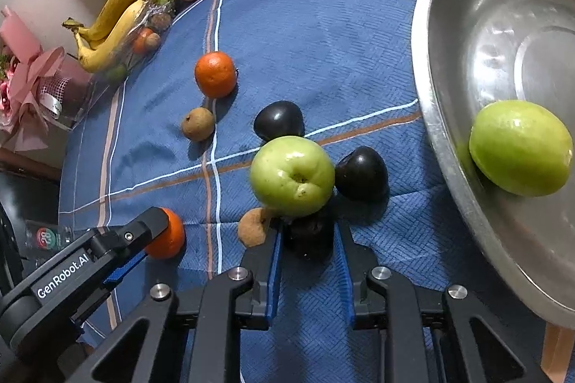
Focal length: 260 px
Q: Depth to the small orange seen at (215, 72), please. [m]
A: 0.162
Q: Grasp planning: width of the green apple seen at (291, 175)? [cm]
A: 3.6
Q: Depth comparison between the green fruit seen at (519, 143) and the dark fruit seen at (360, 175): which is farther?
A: dark fruit
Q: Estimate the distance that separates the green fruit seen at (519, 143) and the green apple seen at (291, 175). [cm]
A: 9.1
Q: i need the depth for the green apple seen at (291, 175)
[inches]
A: 3.9
